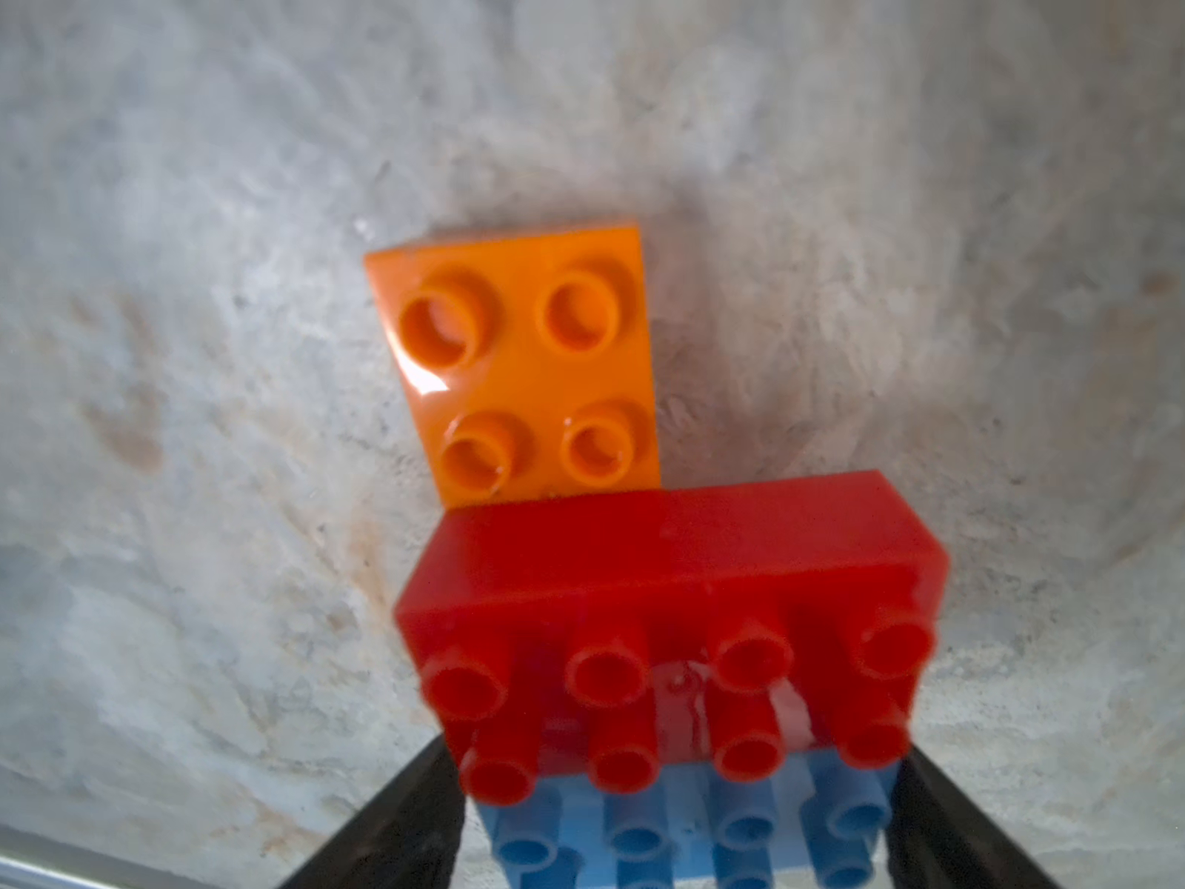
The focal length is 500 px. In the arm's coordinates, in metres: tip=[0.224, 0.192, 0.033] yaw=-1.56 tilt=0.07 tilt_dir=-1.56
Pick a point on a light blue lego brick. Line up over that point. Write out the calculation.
Light blue lego brick: pixel (833, 831)
Going straight down, the gripper lands at: (660, 654)
Gap right in the image ≈ 0.025 m
Gap up in the image ≈ 0.005 m, ignoring height (the point only appears below the landing spot because of the viewpoint)
Image right, in the arm's axes = (cos(yaw), sin(yaw)) = (cos(-1.56), sin(-1.56)) = (0.011, -1.000)
Image up, in the arm's axes = (-sin(yaw), cos(yaw)) = (1.000, 0.011)
Move = gap right × image right + gap up × image up = 0.025 × (0.011, -1.000) + 0.005 × (1.000, 0.011) = (0.005, -0.025) m
New position = tip + move = (0.224, 0.192) + (0.005, -0.025) = (0.229, 0.167) m
Distance to move = √(0.005² + (-0.025)²) = 0.025 m
Lined up already (within 0.02 m)? 0.025 ≥ 0.02, so no
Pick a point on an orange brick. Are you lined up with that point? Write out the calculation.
Orange brick: pixel (517, 319)
Going straight down, the gripper lands at: (660, 654)
Gap right in the image ≈ -0.019 m
Gap up in the image ≈ 0.075 m
Image right, in the arm's axes = (cos(yaw), sin(yaw)) = (cos(-1.56), sin(-1.56)) = (0.011, -1.000)
Image up, in the arm's axes = (-sin(yaw), cos(yaw)) = (1.000, 0.011)
Move = gap right × image right + gap up × image up = -0.019 × (0.011, -1.000) + 0.075 × (1.000, 0.011) = (0.075, 0.020) m
New position = tip + move = (0.224, 0.192) + (0.075, 0.020) = (0.299, 0.212) m
Distance to move = √(0.075² + 0.020²) = 0.078 m
Lined up (within 0.02 m)? 0.078 ≥ 0.02, so no
